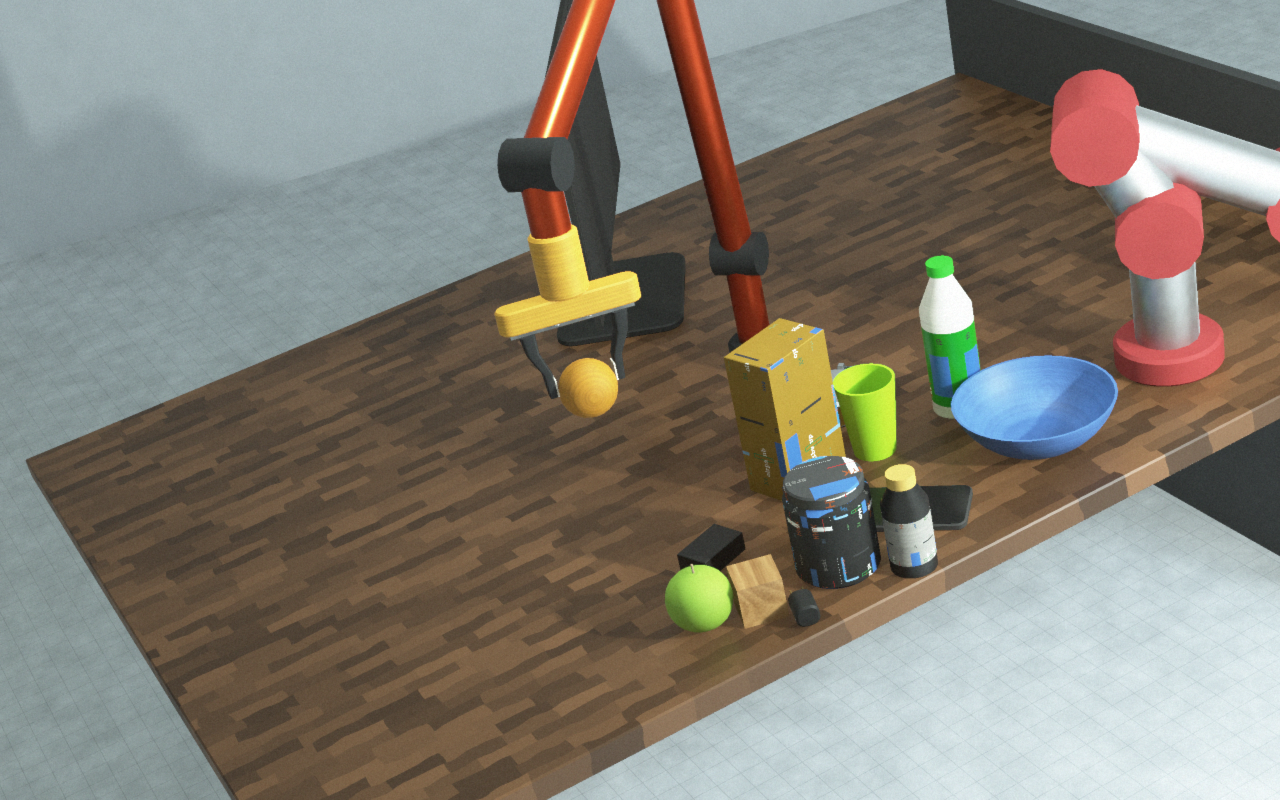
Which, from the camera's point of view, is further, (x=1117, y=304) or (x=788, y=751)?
(x=788, y=751)

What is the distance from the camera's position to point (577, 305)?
6.691 feet

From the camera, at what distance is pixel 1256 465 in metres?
2.953

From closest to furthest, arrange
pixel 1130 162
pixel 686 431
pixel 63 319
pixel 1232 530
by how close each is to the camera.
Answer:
pixel 1130 162 → pixel 686 431 → pixel 1232 530 → pixel 63 319

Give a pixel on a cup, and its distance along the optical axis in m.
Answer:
(868,409), 2.255 m

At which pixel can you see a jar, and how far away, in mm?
(830, 522), 2054 mm

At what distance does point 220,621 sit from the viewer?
7.473 feet

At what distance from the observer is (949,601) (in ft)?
10.020

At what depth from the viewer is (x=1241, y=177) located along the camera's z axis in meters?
2.249

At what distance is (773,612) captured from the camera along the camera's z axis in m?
2.071

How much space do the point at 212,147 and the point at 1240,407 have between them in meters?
3.286

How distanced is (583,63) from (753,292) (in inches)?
20.75

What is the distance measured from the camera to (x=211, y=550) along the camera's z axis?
241.4 cm

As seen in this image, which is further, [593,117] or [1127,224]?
[593,117]

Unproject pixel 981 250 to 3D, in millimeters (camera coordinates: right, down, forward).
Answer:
(450, -197, 2689)

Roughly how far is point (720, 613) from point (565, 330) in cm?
74.1

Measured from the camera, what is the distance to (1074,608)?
117.34 inches

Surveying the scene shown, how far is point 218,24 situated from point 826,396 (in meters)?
3.009

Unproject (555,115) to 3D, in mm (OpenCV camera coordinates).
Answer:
(-83, -278, 1996)
